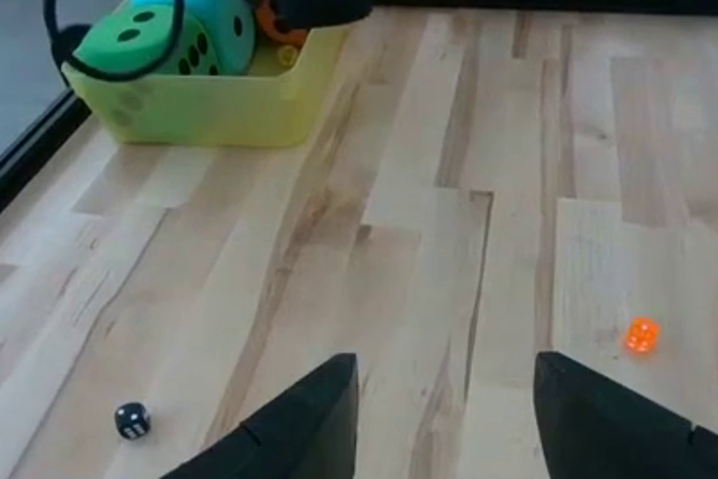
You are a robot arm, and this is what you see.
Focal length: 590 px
Operator: Hey, is the yellow tray at (x=254, y=110) within 18 centimeters of your fingertips right now? Yes or no?
Robot: no
